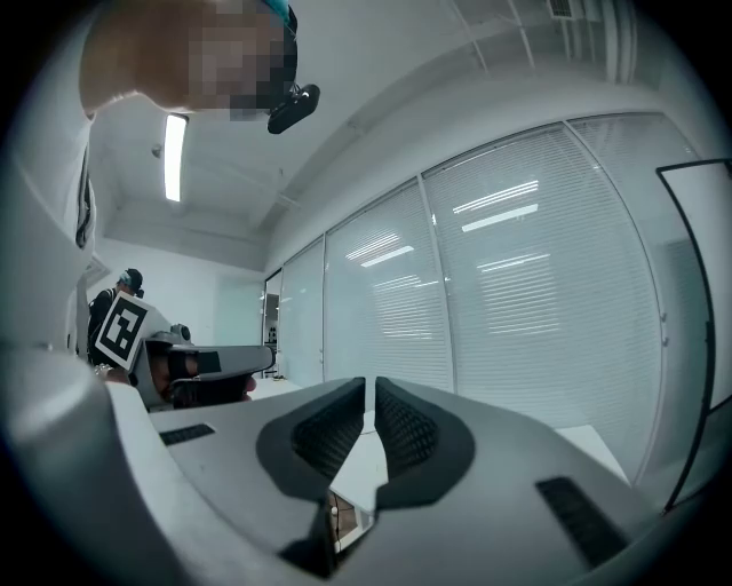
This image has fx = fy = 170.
Range to the point at column 403, row 255? Spell it out.
one hundred nine centimetres

Range to the point at column 243, row 252? Spell it out.
two hundred eighty-two centimetres

Range to the point at column 249, row 251? Spell it out.
two hundred ninety-two centimetres

Range to the point at column 355, row 179? Spell it out.
one hundred fifty-five centimetres

Range to the point at column 440, row 331? Spell it out.
eighty-five centimetres

Range to the point at column 321, row 335? Spell it out.
one hundred forty-eight centimetres

Is the point at column 405, row 150 at less than 80 centimetres from the camera? (yes/no)
no

